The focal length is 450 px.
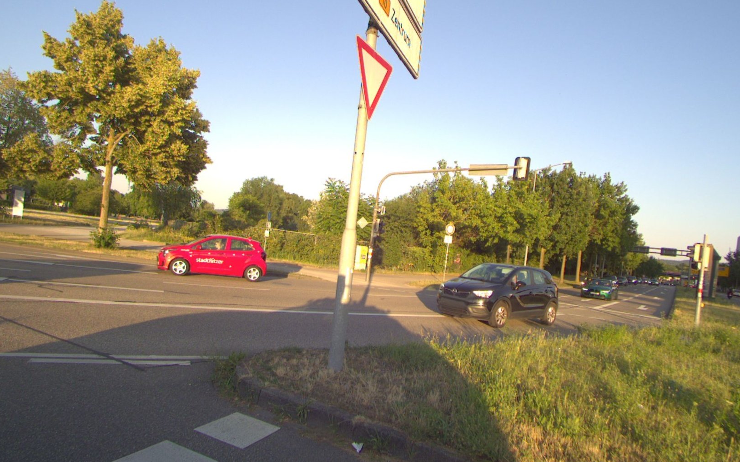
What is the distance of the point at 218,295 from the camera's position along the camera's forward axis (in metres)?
11.0

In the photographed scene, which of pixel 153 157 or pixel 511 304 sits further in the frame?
pixel 153 157

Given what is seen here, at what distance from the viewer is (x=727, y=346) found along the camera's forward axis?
10381 millimetres

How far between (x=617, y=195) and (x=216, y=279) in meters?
54.6

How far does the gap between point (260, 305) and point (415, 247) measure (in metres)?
30.5

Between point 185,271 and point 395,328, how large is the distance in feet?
27.4

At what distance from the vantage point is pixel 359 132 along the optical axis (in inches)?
190

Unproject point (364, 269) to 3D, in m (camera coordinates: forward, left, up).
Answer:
(27.48, 0.34, -2.26)

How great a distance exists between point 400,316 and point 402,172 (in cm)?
1169

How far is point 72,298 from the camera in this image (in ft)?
26.6

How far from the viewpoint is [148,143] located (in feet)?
59.7

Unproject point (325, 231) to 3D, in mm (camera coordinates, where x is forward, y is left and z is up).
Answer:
(32978, 3267, -52)

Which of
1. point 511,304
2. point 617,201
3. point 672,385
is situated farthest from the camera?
point 617,201

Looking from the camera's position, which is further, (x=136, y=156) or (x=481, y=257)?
(x=481, y=257)

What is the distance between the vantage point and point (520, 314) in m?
11.6

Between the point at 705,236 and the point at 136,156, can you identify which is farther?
the point at 136,156

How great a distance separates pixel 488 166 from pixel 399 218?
1322 centimetres

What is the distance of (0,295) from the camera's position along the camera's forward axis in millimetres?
7576

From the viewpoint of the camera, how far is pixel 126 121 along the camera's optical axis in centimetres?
1836

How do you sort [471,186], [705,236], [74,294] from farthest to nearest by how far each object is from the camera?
1. [471,186]
2. [705,236]
3. [74,294]

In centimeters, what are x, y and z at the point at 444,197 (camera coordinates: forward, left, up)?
(3288, -539, 230)

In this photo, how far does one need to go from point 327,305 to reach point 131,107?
12.1m

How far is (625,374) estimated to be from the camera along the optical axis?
627cm
